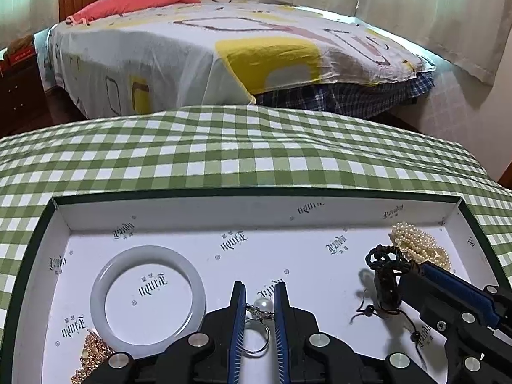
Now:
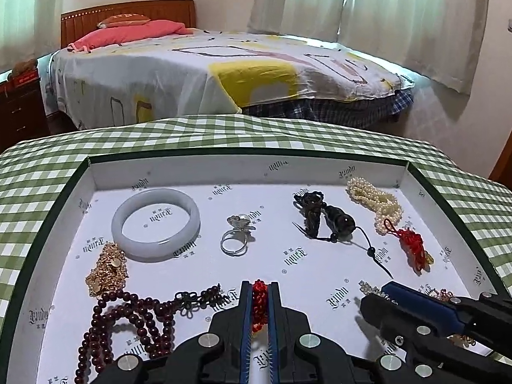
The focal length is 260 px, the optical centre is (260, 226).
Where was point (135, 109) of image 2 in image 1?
[131, 91]
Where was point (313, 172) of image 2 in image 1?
[352, 213]
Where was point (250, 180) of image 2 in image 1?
[271, 226]
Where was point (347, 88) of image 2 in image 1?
[371, 70]
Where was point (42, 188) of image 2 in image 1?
[13, 221]
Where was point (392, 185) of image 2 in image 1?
[437, 222]
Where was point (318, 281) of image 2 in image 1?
hidden
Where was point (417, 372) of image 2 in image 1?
on the gripper
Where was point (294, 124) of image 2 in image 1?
[319, 119]
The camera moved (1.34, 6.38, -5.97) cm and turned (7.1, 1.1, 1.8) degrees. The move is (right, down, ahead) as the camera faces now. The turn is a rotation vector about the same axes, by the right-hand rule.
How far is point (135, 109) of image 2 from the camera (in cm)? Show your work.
In image 1: (131, 91)
Lens distortion: too large to triangulate
Depth by eye ≈ 53.2 cm
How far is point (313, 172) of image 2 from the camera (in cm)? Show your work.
In image 1: (352, 213)
Lens distortion: small
Without the rotation = (352, 213) rotated by (-7.1, -1.1, -1.8) degrees = (347, 242)
Parallax in y = 242 - 172 = 70 px
Pixels from centre = 242 - 226 = 16 px
Depth = (focal length · move down - pixels from centre · move ahead) / parallax = (260 · 6.38 - 16 · (-5.97)) / 70 = (1658.8 - (-95.52)) / 70 = 1754.32 / 70 = 25.1 cm
